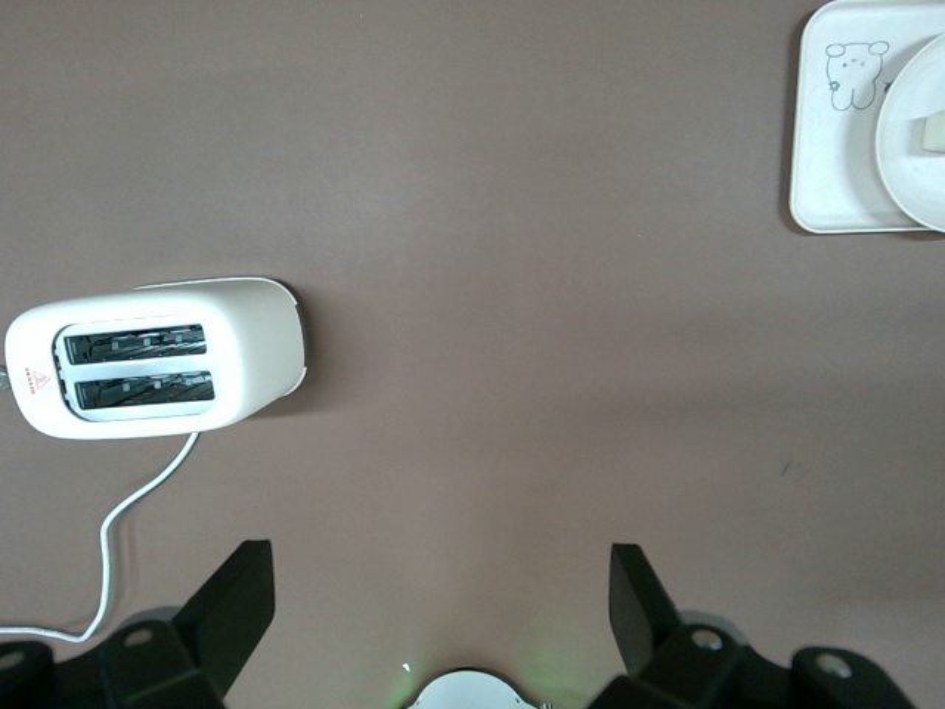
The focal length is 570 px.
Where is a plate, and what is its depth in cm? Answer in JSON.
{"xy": [910, 170], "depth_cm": 58.1}
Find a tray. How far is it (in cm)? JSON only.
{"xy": [837, 191], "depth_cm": 58.7}
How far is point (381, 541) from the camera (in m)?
0.690
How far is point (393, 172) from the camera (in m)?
0.610
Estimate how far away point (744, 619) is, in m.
0.685
